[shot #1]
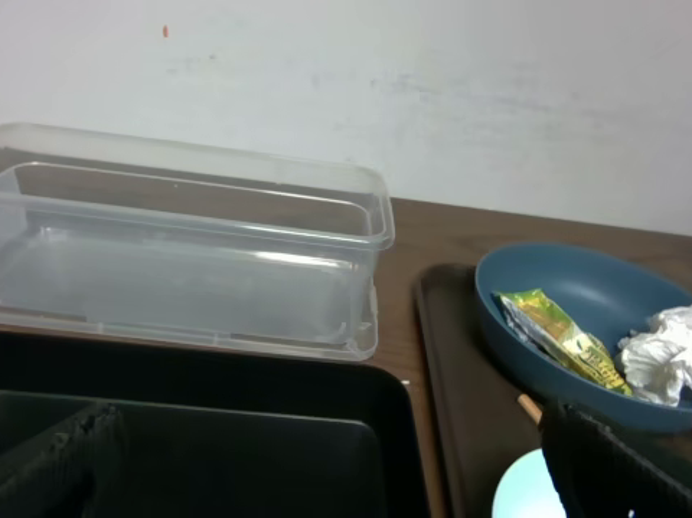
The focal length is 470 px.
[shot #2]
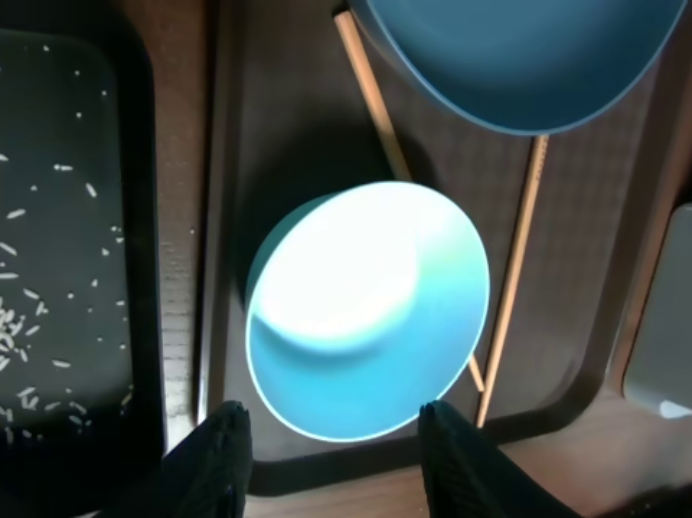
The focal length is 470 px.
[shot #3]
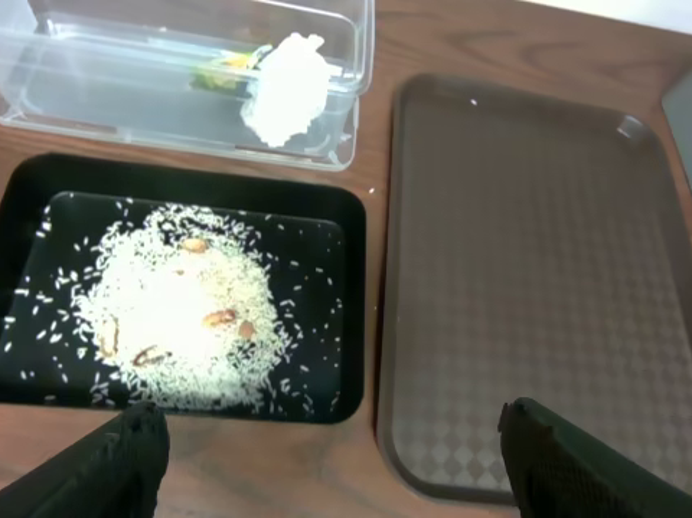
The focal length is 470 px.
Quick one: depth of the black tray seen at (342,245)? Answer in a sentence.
The camera is separated from the black tray seen at (342,245) by 40.7 centimeters.
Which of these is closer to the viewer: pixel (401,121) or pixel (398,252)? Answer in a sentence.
Of pixel (398,252) and pixel (401,121), the one nearer the lens is pixel (398,252).
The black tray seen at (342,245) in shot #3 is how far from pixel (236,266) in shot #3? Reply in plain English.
Straight-line distance, pixel (236,266) in shot #3 to the black tray seen at (342,245) in shot #3: 9.2 centimeters.
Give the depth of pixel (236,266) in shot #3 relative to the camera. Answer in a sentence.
The picture puts pixel (236,266) in shot #3 at a depth of 37.8 centimeters.
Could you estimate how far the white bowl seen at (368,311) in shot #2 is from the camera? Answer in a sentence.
Seen from the camera, the white bowl seen at (368,311) in shot #2 lies at a depth of 25.8 centimeters.
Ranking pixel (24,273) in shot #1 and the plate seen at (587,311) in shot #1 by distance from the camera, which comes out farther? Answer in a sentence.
Comparing how far pixel (24,273) in shot #1 and the plate seen at (587,311) in shot #1 are from the camera, the farther is the plate seen at (587,311) in shot #1.
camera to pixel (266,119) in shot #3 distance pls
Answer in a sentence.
The distance between the lens and pixel (266,119) in shot #3 is 39.4 centimeters.
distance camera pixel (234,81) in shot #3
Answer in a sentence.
The range from the camera to pixel (234,81) in shot #3 is 35.3 centimeters.
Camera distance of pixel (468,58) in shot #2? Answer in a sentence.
The range from the camera to pixel (468,58) in shot #2 is 23.8 centimeters.
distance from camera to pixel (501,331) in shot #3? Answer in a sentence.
Pixel (501,331) in shot #3 appears at a camera distance of 40.0 centimeters.
